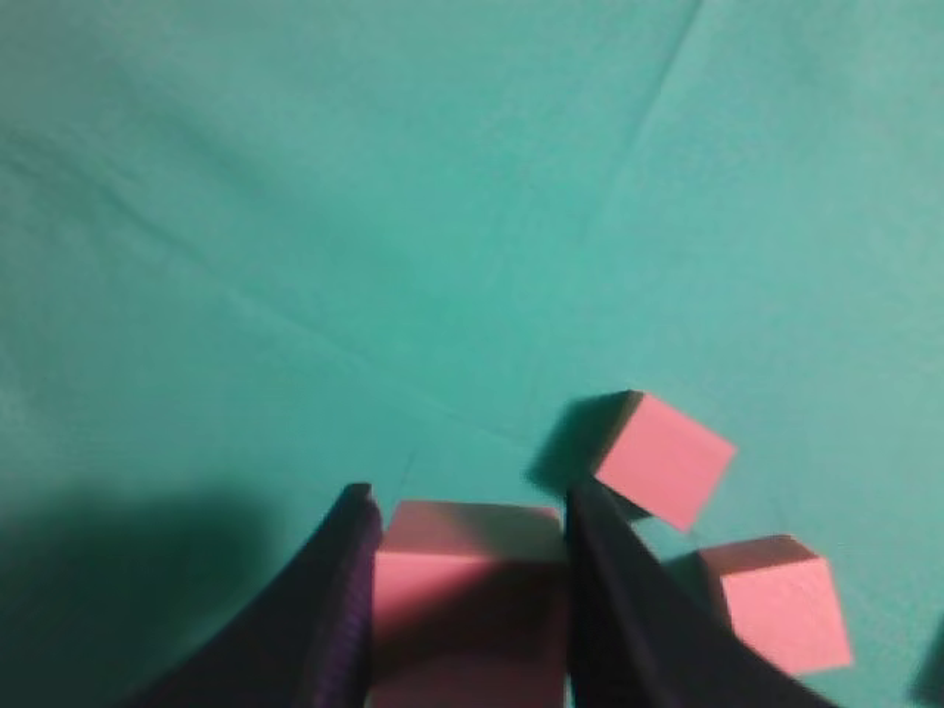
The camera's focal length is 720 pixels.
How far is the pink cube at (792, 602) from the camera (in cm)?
20.1
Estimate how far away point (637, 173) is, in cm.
25.1
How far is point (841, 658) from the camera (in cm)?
20.7
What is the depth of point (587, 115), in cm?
25.5
